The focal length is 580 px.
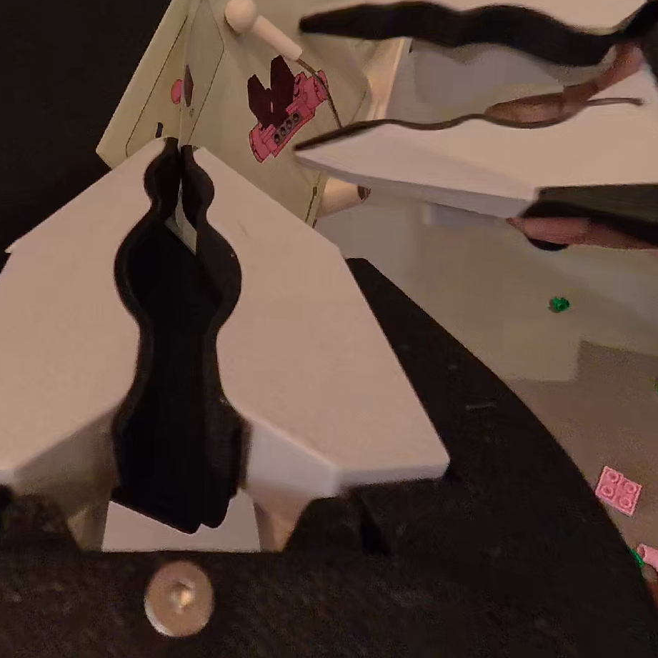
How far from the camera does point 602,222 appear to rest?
16.9cm

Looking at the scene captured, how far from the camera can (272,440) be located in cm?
7.2

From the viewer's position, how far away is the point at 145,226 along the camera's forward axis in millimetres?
97

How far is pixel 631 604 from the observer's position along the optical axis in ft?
0.225

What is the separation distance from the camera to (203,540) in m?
0.313

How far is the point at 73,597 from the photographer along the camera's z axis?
5.2 centimetres

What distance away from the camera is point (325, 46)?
205 mm

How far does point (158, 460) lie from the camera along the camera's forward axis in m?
0.156
